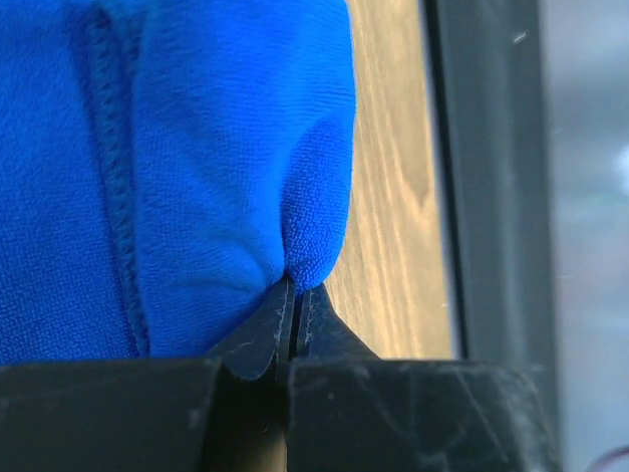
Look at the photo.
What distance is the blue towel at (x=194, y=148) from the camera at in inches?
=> 4.2
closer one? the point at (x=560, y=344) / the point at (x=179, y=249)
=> point at (x=179, y=249)
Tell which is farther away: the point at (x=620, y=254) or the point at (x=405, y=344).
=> point at (x=620, y=254)
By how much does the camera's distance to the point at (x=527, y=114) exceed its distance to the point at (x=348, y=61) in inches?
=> 6.0
